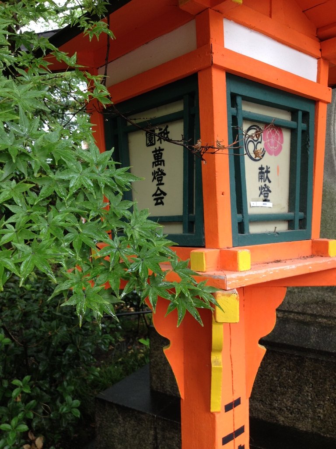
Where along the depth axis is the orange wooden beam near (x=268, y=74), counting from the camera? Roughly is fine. It's roughly 133 cm from the lens.
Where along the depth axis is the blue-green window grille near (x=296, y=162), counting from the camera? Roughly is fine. It's roughly 145 cm from the lens.
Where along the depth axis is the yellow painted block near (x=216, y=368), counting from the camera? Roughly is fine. It's roughly 132 cm from the lens.
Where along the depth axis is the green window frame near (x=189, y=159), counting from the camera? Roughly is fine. It's roughly 133 cm from the lens.
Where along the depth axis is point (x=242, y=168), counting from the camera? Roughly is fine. It's roughly 131 cm from the lens.
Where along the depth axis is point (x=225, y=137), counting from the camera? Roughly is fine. It's roughly 126 cm from the lens.
